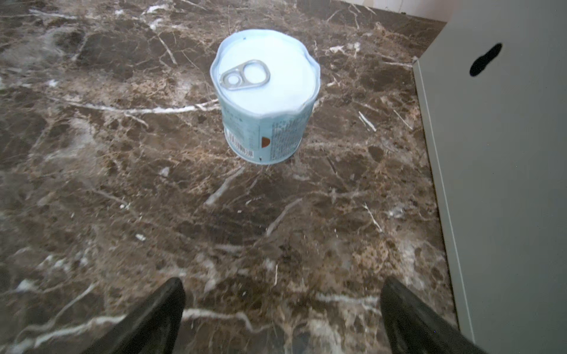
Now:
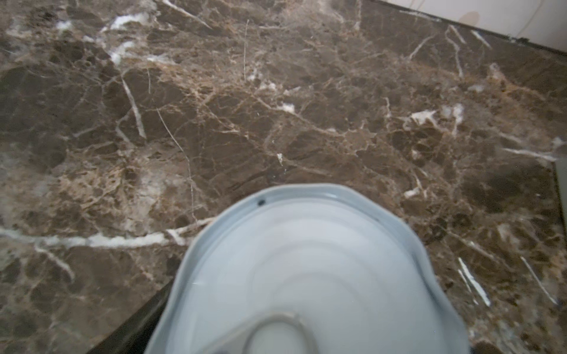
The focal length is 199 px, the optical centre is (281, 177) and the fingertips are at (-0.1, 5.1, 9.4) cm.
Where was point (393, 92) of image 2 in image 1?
[318, 38]
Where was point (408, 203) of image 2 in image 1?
[329, 89]
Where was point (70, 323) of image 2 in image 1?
[150, 145]
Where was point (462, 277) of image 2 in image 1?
[361, 119]
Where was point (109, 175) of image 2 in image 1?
[159, 81]
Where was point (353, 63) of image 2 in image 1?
[293, 24]
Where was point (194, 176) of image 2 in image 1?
[207, 80]
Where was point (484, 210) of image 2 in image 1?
[372, 90]
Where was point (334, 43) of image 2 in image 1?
[281, 15]
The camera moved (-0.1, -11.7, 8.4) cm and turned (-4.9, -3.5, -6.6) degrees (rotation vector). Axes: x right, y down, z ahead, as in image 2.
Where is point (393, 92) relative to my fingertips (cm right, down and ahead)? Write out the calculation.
In image 1: (318, 38)
Lens distortion: small, but non-square pixels can throw off triangulation
Depth by eye ≈ 14.4 cm
Right of the camera ≈ 8.1 cm
Down from the camera ≈ -5.7 cm
Offset = (right, down, depth) - fingertips = (8.1, -5.7, 14.4) - (-0.1, 5.1, 9.4) = (8.2, -10.8, 5.0) cm
Between the fingers? no
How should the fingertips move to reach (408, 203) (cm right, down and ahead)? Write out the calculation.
In image 1: (329, 89)
Lens distortion: small, but non-square pixels can throw off triangulation
Depth by eye ≈ 12.2 cm
Right of the camera = (x - centre x) * depth / focal length = (408 - 281) * 12.2 / 199 = 7.8 cm
Down from the camera = (y - centre y) * depth / focal length = (203 - 177) * 12.2 / 199 = 1.6 cm
Offset = (right, down, depth) - fingertips = (7.8, 1.6, 12.2) - (-0.1, 5.1, 9.4) = (7.9, -3.5, 2.8) cm
Between the fingers? no
